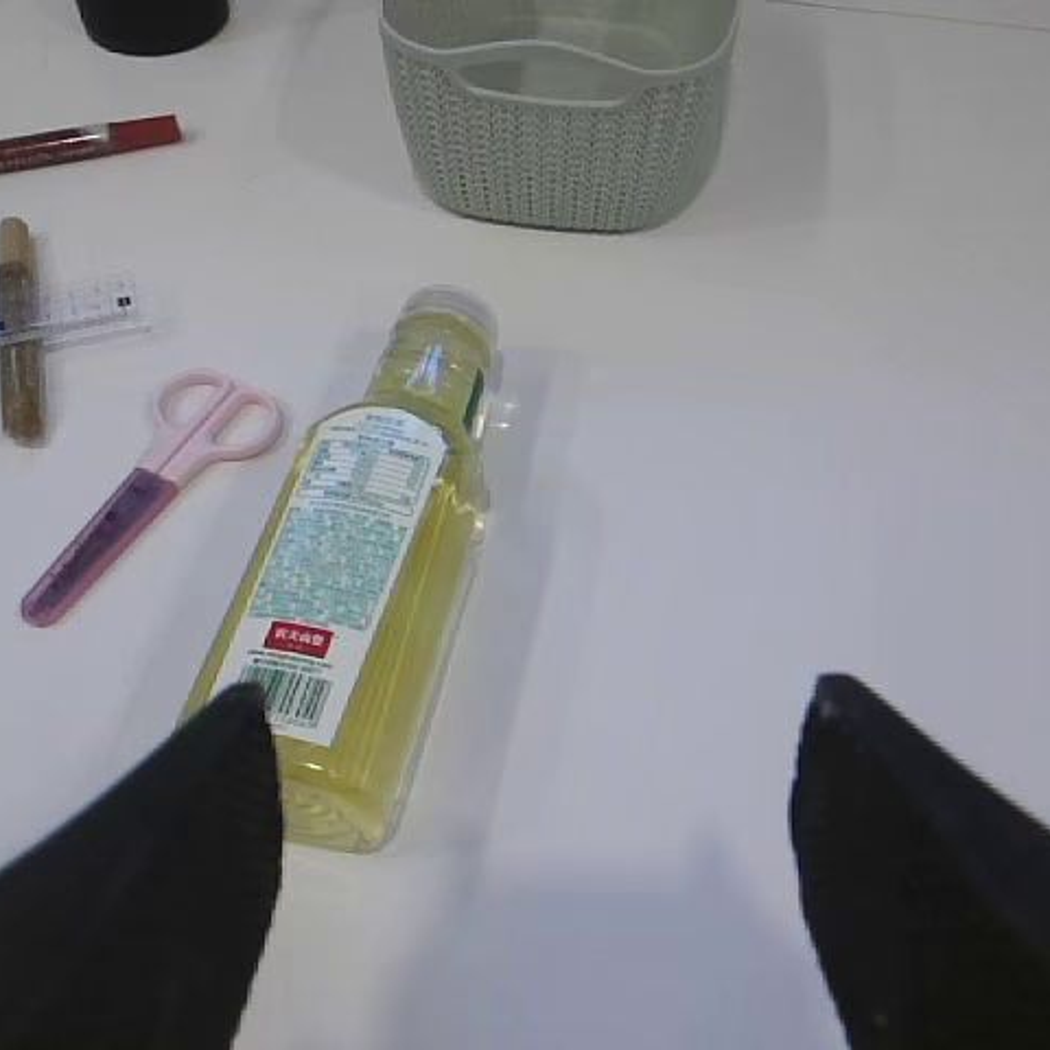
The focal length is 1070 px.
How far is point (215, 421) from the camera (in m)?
0.422
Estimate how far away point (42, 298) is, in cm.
45.8
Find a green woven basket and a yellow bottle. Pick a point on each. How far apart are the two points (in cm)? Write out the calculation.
Green woven basket: pixel (561, 112), depth ≈ 43.8 cm
Yellow bottle: pixel (366, 569), depth ≈ 31.7 cm
Offset in the image plane ≈ 18.6 cm
Depth offset = 43.8 - 31.7 = 12.1 cm
Straight-line distance = √(offset in the image plane² + depth offset²) = √(18.6² + 12.1²) = 22.2 cm
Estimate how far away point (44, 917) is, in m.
0.074
